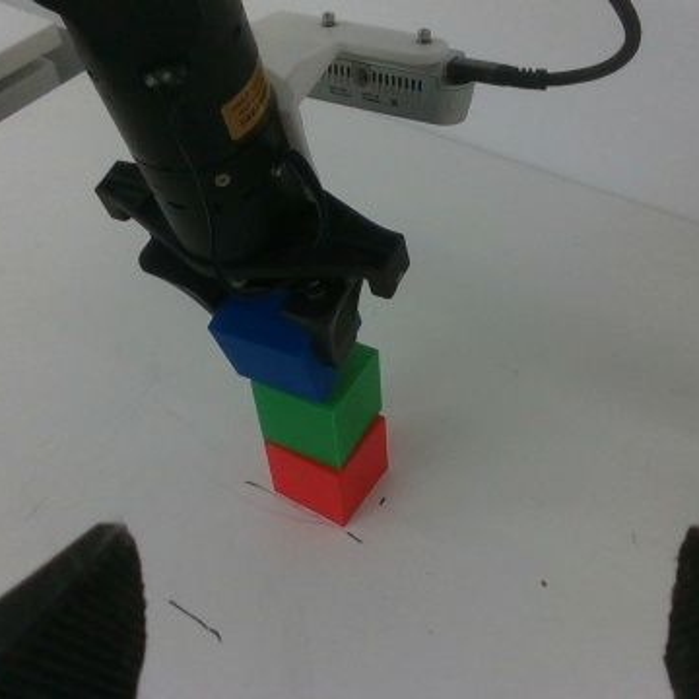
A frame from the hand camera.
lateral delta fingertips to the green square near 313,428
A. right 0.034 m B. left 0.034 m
B
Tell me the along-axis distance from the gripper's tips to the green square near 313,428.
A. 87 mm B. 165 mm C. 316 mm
C
